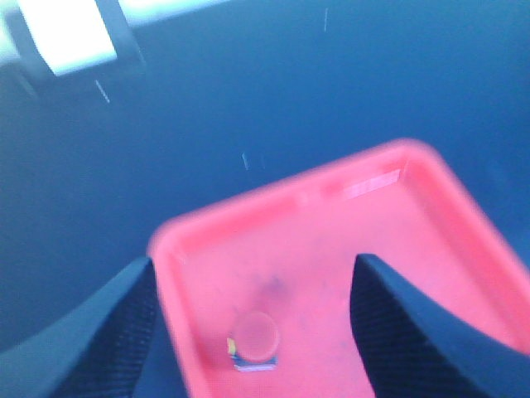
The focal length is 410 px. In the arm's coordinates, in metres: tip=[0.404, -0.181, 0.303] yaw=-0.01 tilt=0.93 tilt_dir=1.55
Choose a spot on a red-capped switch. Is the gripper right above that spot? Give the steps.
Red-capped switch: pixel (255, 340)
Spot straight below the gripper: (244, 385)
Error right in the image ≈ 0.007 m
Error up in the image ≈ 0.025 m
Image right, in the arm's axes = (cos(yaw), sin(yaw)) = (cos(-0.01), sin(-0.01)) = (1.000, -0.010)
Image up, in the arm's axes = (-sin(yaw), cos(yaw)) = (0.010, 1.000)
Move = error right · image right + error up · image up = 0.007 · (1.000, -0.010) + 0.025 · (0.010, 1.000) = (0.007, 0.025) m
Target = tip + move = (0.404, -0.181) + (0.007, 0.025) = (0.411, -0.156) m
Length of the move = √(0.007² + 0.025²) = 0.026 m
Lined up (within 0.02 m)? 0.026 ≥ 0.02, so no
